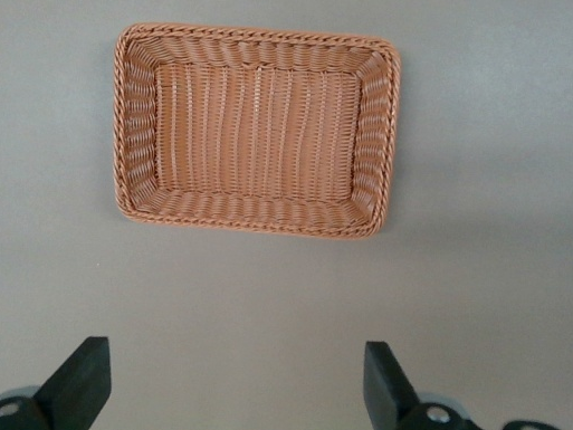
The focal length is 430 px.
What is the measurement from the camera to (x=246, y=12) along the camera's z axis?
21.76 inches

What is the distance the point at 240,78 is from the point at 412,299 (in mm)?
392

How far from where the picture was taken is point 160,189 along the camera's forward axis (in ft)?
1.94

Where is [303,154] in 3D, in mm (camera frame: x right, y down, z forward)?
(22, -82, 586)

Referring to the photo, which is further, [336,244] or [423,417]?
[336,244]

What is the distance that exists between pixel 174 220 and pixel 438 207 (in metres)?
0.36

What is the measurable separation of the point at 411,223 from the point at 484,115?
6.77 inches

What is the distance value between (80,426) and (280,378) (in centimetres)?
56.3

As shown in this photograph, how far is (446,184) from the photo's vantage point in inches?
23.61

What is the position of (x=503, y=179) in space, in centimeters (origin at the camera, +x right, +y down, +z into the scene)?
(29.3, -4.9, 59.8)

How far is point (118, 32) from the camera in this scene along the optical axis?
1.823ft

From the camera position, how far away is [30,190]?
0.60 metres

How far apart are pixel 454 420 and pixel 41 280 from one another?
26.00 inches

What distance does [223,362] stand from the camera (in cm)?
65.3

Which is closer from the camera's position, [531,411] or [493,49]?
[493,49]

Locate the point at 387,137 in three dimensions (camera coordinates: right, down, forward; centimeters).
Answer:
(12.2, -9.4, 53.2)

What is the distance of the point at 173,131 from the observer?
22.80 inches

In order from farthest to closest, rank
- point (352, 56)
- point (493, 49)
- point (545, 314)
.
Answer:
point (545, 314), point (493, 49), point (352, 56)

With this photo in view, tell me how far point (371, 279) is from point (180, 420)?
368 mm

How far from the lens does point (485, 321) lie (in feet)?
2.10

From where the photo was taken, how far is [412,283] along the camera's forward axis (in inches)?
24.73

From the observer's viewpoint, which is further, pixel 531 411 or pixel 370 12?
pixel 531 411

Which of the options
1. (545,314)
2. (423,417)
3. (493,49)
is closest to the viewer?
(423,417)
